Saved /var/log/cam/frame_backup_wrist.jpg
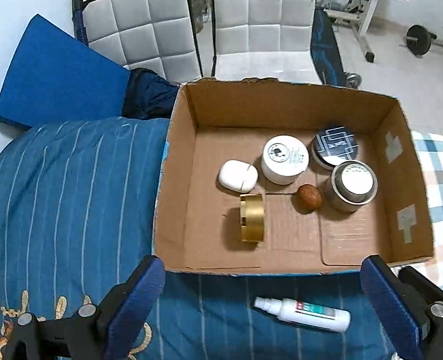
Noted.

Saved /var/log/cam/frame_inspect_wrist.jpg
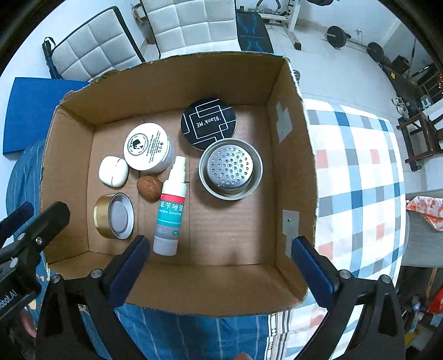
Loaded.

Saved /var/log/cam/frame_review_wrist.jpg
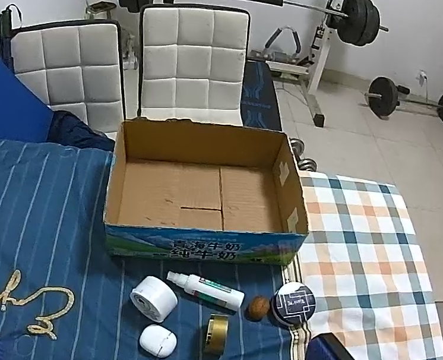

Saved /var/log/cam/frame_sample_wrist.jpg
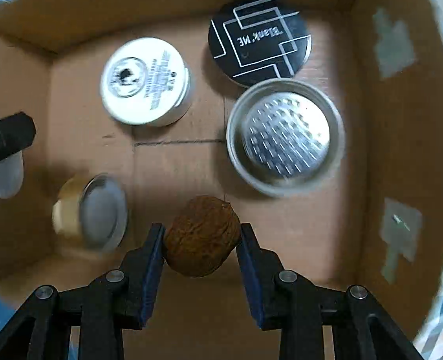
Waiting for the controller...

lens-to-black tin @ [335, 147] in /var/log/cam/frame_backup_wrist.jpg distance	36 cm
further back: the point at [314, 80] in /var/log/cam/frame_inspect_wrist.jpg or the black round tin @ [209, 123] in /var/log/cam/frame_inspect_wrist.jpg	The point at [314, 80] in /var/log/cam/frame_inspect_wrist.jpg
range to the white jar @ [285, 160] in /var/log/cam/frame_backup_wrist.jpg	35 cm
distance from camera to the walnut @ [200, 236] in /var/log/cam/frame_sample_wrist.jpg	11 cm
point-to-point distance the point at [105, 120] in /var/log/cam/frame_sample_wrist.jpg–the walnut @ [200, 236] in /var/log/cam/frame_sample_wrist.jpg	18 cm
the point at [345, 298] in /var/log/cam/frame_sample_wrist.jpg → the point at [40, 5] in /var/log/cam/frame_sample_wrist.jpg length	29 cm
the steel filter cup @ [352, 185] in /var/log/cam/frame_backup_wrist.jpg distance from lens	30 cm
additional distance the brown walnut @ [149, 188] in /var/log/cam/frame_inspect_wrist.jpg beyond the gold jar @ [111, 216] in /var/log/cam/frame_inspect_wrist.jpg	4 cm
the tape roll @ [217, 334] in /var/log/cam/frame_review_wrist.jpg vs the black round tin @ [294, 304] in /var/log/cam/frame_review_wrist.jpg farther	The black round tin
